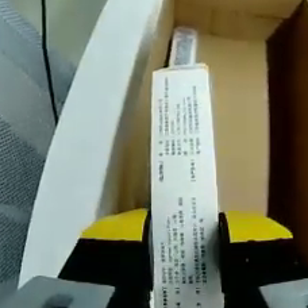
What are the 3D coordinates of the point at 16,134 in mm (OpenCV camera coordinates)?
(-151, -14, 289)

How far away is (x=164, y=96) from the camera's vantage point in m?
0.130

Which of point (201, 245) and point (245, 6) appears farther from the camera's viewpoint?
point (245, 6)

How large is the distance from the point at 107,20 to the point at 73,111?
0.462ft

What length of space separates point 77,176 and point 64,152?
32mm

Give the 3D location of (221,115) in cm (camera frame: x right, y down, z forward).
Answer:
(7.1, -4.0, 29.5)

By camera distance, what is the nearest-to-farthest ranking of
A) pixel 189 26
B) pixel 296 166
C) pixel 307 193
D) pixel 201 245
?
pixel 201 245 → pixel 307 193 → pixel 296 166 → pixel 189 26

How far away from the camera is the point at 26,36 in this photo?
10.47 inches

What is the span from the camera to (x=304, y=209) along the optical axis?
21.5cm

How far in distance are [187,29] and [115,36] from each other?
9.8cm

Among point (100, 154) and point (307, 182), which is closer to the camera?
point (307, 182)

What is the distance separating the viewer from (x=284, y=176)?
262mm

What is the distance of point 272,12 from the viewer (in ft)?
0.893

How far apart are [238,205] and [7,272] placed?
0.261 m

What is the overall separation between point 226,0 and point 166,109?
219 millimetres

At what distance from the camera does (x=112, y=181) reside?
283mm

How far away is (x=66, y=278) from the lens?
73mm

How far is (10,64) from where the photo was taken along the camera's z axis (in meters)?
0.261

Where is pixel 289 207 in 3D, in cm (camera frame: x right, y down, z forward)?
(12.3, 5.5, 24.1)

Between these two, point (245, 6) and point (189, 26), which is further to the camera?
point (189, 26)

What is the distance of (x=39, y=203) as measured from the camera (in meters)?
0.280

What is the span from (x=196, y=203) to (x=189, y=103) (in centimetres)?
4.5

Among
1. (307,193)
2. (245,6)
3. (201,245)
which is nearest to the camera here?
(201,245)
